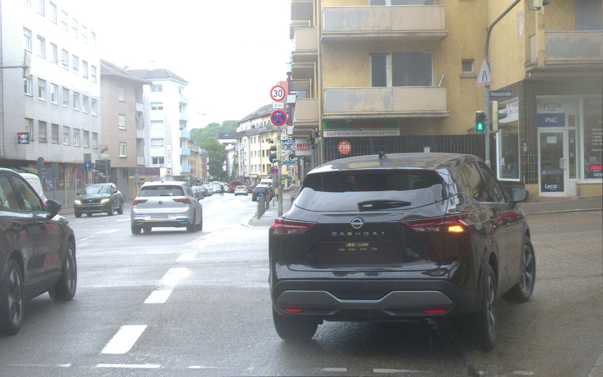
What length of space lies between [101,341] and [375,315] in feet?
8.98

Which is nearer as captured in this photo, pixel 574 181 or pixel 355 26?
pixel 574 181

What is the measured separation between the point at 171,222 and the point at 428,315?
21197 millimetres

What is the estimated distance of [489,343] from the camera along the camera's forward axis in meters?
8.10

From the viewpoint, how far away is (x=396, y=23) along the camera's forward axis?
38.3 meters

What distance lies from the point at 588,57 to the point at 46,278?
80.0ft

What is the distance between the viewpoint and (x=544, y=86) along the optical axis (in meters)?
33.5

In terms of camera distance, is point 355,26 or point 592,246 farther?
point 355,26

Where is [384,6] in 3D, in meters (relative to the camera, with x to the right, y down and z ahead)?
(3.02, -6.27, 38.16)

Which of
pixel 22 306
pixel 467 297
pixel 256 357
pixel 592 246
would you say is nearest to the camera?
pixel 467 297

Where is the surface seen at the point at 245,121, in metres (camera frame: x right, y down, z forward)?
(-1.88, -2.19, 37.62)

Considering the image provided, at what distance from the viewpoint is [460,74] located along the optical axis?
39.4 metres

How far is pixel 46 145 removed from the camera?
70010mm

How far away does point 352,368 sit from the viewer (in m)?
8.07

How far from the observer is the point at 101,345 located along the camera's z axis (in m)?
9.28

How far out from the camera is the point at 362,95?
3820 cm

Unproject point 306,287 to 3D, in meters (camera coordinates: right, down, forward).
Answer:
(0.05, 0.77, 8.17)

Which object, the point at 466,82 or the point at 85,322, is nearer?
the point at 85,322

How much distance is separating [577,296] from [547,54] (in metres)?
21.3

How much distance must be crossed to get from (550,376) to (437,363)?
83 cm

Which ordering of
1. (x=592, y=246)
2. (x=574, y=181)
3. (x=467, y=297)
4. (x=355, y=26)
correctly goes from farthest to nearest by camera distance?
(x=355, y=26)
(x=574, y=181)
(x=592, y=246)
(x=467, y=297)

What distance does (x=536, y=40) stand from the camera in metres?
33.2

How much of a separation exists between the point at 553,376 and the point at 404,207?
1.65 metres
